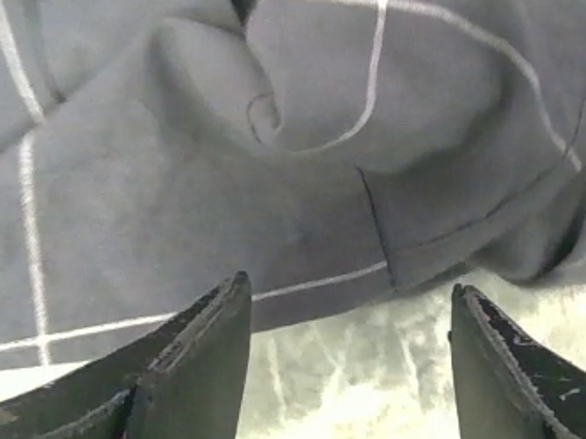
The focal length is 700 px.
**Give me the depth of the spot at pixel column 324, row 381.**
219mm.

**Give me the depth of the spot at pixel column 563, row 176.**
163mm.

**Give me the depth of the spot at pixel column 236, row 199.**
175mm.

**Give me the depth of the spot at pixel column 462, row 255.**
168mm.

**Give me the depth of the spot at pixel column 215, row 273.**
176mm.

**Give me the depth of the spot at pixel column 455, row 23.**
145mm.

